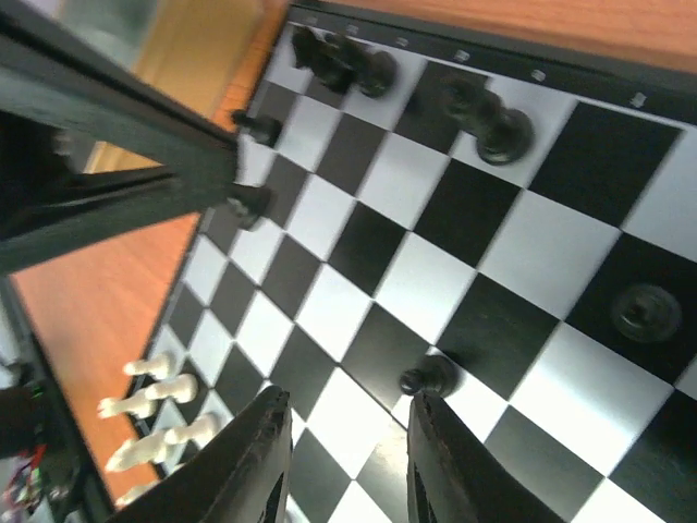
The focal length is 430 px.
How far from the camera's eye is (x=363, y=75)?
175 mm

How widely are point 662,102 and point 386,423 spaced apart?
138mm

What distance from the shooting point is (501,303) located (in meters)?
0.142

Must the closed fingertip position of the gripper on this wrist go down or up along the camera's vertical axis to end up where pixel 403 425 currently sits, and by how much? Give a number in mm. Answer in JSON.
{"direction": "down", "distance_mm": 29}

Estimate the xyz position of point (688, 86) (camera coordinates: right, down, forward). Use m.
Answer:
(0.095, -0.048, 0.118)

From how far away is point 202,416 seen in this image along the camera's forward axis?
0.747 feet

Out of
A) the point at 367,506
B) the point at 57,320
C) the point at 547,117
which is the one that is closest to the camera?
the point at 547,117

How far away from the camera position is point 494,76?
153mm

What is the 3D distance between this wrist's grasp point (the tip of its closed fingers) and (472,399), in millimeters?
65

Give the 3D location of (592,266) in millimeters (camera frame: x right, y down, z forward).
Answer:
(73, 2, 127)

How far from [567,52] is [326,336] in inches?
5.47

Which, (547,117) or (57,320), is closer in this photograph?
(547,117)

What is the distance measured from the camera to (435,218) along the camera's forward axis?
161 mm

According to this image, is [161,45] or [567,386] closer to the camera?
[567,386]

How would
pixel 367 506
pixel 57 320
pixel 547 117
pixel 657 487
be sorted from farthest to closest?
pixel 57 320 > pixel 367 506 > pixel 547 117 > pixel 657 487

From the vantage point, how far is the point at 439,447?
0.066 meters

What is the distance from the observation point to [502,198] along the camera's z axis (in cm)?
14.6

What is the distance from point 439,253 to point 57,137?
0.430 feet

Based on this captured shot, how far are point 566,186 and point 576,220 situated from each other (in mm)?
11

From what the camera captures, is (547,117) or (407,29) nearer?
(547,117)

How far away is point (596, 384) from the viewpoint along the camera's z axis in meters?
0.123

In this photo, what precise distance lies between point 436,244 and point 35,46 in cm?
13.3

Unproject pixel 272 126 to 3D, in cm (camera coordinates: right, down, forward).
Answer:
(-3.9, -6.9, 22.3)

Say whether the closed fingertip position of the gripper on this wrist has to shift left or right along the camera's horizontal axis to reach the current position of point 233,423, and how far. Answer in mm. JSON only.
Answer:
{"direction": "left", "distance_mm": 21}

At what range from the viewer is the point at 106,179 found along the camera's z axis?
134 millimetres

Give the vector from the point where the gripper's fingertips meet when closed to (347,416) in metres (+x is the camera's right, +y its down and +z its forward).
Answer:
(-0.001, 0.032, 0.079)

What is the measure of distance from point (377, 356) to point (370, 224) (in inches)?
2.12
